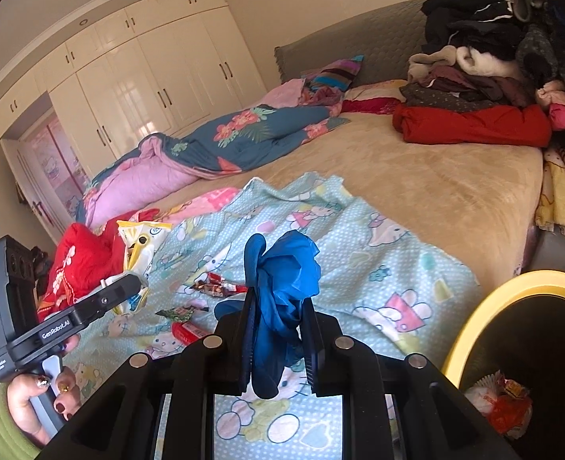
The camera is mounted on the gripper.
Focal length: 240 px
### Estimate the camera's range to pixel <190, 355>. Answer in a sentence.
Pixel <190, 355> sits 2.6 in from the camera.

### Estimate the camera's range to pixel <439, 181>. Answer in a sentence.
Pixel <439, 181> sits 16.1 in from the camera.

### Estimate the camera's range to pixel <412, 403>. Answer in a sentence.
Pixel <412, 403> sits 1.9 in from the camera.

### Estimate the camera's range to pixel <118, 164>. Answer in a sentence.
Pixel <118, 164> sits 42.7 in from the camera.

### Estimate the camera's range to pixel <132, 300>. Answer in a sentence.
Pixel <132, 300> sits 7.1 in from the camera.

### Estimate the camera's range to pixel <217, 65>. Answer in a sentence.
Pixel <217, 65> sits 92.6 in from the camera.

